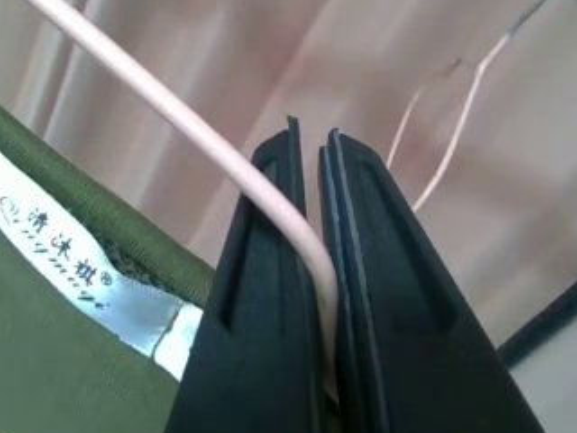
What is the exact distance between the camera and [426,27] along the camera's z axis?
651 mm

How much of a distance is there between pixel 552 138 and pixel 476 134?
8.2 cm

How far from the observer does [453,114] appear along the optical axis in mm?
692

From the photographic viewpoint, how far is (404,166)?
745mm

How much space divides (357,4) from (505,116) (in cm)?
21.2

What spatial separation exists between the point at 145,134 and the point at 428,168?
402 mm

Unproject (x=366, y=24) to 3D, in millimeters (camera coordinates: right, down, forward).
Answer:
(91, -222, 671)

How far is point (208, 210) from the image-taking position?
2.879 ft

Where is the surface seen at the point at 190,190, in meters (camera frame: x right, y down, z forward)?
(-0.145, -0.038, 0.869)

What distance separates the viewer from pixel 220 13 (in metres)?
0.712

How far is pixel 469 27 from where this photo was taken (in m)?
0.635

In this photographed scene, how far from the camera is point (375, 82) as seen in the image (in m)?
0.702

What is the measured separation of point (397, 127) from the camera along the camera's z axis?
2.376 feet

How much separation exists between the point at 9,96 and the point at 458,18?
2.235 feet

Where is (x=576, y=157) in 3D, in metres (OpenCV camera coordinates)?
(0.326, -0.067, 0.670)

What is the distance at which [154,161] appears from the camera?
0.866 m

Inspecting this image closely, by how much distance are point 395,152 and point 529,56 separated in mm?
190

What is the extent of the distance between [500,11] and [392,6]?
0.377 ft
